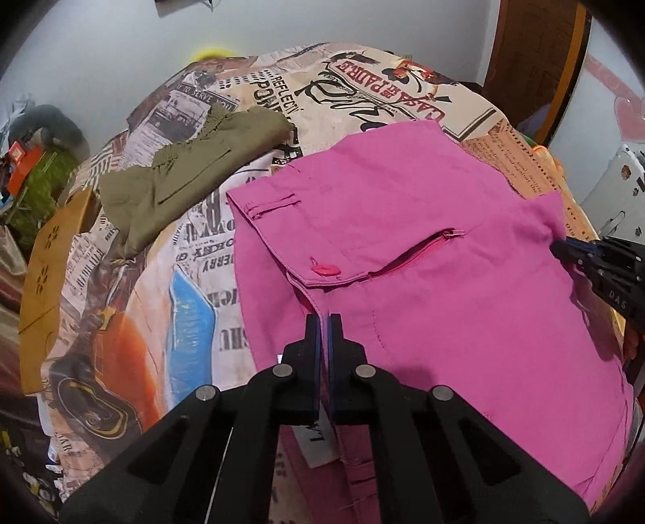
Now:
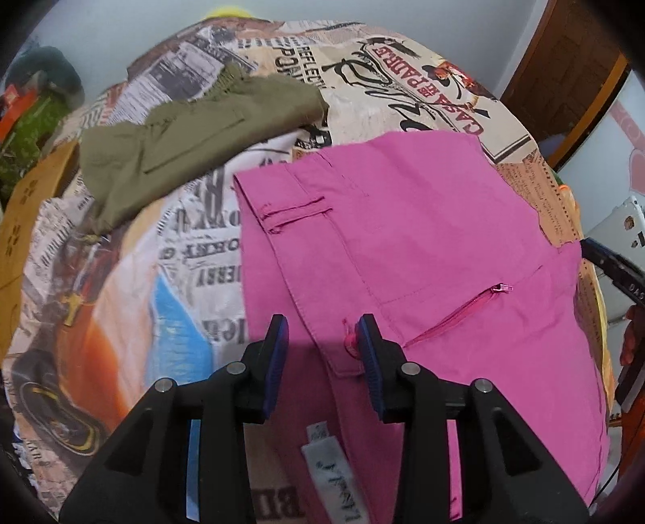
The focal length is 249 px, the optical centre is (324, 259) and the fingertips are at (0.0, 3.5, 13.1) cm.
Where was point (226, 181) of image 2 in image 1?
[221, 199]
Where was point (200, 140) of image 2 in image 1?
[198, 172]
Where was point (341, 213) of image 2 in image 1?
[309, 202]
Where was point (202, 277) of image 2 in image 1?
[206, 265]
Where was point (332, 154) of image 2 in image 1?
[300, 163]
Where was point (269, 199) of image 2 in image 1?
[251, 200]
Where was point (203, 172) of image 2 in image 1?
[204, 196]
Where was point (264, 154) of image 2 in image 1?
[248, 174]
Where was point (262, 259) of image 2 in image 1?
[250, 244]
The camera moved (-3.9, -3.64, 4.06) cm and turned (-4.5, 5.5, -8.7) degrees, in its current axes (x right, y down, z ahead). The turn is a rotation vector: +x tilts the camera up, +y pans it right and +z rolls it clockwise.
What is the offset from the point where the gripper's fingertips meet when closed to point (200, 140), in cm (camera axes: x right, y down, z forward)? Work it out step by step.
Match in image 1: (198, 172)
Lens distortion: too large to triangulate
Depth by eye ~ 19.8 cm
Right of the camera ~ -11.9 cm
Down from the camera ~ -11.5 cm
Offset = (right, down, depth) - fingertips = (-11.9, -11.5, 19.8) - (0.0, 3.5, 13.1) = (-11.9, -15.0, 6.7) cm
Would closing now pinch that exact spot? no
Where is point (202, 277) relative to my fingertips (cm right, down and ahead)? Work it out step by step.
Match in image 1: (206, 265)
Lens distortion: small
Corrected for the turn = (206, 265) rotated by (4.5, -5.5, 8.7) degrees = (177, 224)
Shift in y = 224 - 277 = -53 px
Pixels from centre = 224 - 259 = -35 px
Depth = (focal length * move down - pixels from centre * move ahead) / shift = (249 * (-3.64) - (-35) * 4.06) / (-53) = (-906.36 - (-142.1)) / (-53) = -764.26 / (-53) = 14.4 cm
Right of the camera ~ -7.7 cm
Down from the camera ~ 1.1 cm
Offset = (right, down, depth) - fingertips = (-7.7, 1.1, 14.4) - (0.0, 3.5, 13.1) = (-7.7, -2.4, 1.3) cm
Would closing now pinch that exact spot? no
